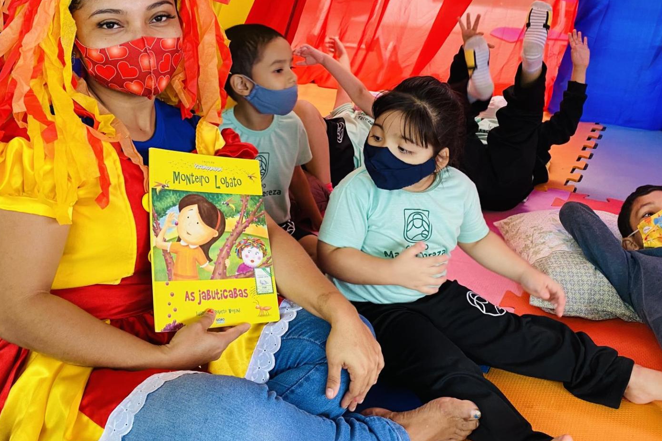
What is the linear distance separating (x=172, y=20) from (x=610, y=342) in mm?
1413

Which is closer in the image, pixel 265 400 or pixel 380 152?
pixel 265 400

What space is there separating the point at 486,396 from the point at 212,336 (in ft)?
1.97

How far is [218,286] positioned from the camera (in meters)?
1.24

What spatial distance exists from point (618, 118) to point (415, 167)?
8.21ft

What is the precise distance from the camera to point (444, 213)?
63.2 inches

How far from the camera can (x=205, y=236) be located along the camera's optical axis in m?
1.24

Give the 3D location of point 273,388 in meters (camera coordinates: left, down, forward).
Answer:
(0.11, 0.31, 1.27)

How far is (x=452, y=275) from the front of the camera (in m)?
2.10

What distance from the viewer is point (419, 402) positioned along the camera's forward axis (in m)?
1.57

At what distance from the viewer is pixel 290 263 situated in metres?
1.35

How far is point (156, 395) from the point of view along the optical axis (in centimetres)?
108

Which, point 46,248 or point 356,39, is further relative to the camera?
point 356,39

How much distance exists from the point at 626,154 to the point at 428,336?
6.99ft

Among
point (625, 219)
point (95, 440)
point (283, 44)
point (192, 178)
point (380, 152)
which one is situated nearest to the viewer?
point (95, 440)

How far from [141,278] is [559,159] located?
7.87ft

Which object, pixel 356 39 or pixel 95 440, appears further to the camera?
pixel 356 39

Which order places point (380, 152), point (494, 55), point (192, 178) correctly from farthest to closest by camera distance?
point (494, 55)
point (380, 152)
point (192, 178)

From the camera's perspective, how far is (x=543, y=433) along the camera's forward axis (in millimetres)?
1422

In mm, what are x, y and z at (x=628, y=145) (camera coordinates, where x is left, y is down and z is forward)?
(-1436, -366, 3334)

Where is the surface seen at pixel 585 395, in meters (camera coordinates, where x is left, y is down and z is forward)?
(-0.59, 0.40, 1.61)

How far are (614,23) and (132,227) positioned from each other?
2.98 metres

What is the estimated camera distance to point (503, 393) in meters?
1.62
